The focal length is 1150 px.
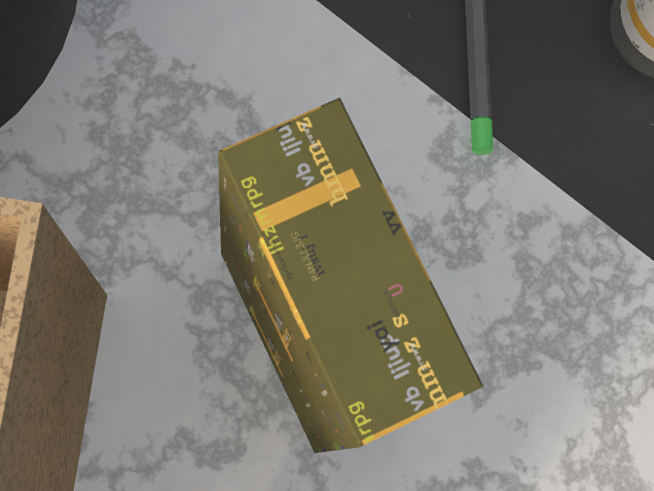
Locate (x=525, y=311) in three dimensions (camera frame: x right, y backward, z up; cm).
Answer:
(8.4, -48.6, -2.8)

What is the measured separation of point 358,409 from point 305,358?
0.036 metres

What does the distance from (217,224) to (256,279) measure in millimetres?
108

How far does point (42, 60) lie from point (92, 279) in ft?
0.344

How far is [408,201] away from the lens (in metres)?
0.491

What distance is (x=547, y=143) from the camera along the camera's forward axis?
502 millimetres

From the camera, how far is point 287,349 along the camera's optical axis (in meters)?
0.381

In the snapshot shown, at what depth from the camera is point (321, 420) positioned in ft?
1.235

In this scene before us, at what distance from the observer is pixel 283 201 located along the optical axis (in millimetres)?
319

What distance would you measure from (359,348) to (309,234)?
3.4 cm

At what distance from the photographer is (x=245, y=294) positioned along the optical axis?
44.8 centimetres

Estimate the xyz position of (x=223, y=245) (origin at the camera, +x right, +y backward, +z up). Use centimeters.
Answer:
(-4.1, -44.8, 0.0)

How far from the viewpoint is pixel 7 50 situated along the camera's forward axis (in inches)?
16.80

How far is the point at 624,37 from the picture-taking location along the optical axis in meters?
0.502

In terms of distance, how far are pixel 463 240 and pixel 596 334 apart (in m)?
0.068

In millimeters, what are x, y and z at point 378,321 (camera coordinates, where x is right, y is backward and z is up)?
(14, -315, -21)

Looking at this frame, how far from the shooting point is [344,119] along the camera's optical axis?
0.325 meters
